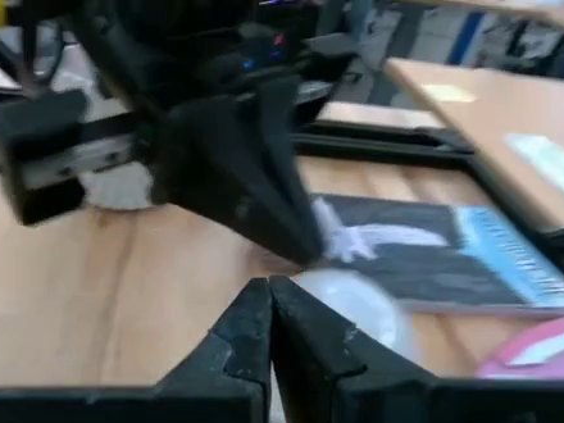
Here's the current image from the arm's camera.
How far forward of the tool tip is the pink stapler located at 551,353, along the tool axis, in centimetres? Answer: That'd be 13.5cm.
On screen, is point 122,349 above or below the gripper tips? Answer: Point 122,349 appears below the gripper tips in the picture.
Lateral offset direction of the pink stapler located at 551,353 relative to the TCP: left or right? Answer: Should be right.
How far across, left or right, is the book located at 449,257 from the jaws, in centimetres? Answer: Approximately 19.1cm to the right.
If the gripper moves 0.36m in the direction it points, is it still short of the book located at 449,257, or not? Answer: No
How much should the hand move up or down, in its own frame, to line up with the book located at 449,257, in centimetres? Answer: Move the gripper 10.2cm down.
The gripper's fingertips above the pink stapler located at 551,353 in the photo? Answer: Yes.
